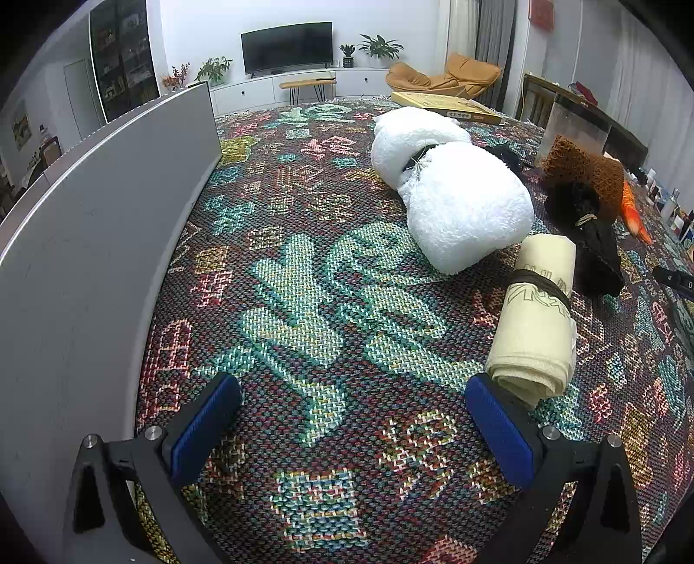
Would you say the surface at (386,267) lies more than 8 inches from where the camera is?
No.

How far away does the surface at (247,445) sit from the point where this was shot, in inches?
3.6

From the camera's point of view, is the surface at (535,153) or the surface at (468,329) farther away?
surface at (535,153)

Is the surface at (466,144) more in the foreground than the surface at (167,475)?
No.

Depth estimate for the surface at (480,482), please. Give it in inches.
3.2

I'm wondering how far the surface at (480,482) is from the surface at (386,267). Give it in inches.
4.7

